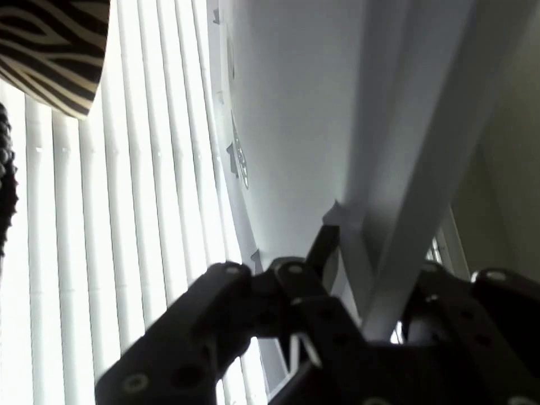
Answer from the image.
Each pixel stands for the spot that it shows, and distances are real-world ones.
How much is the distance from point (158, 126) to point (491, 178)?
1175 mm.
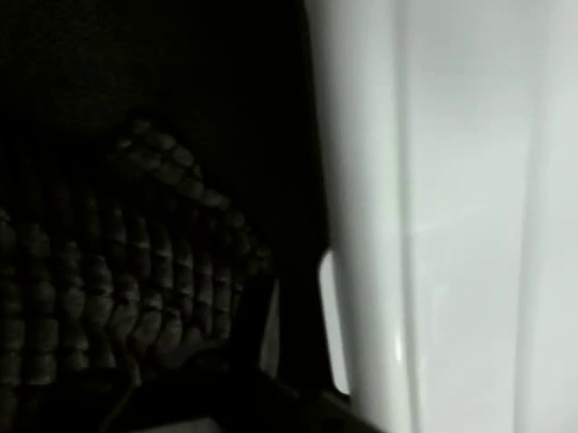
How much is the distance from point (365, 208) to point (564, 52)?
71 mm.
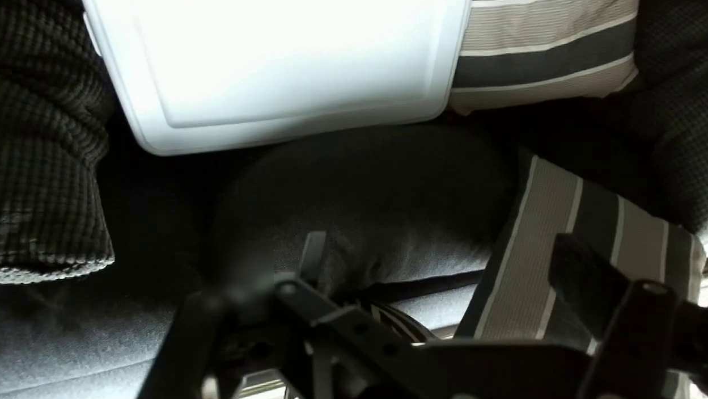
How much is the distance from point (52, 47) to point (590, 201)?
878 mm.
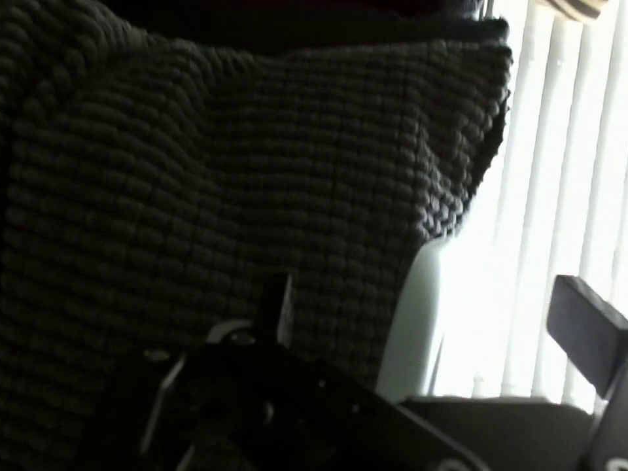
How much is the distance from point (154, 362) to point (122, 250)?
129 mm.
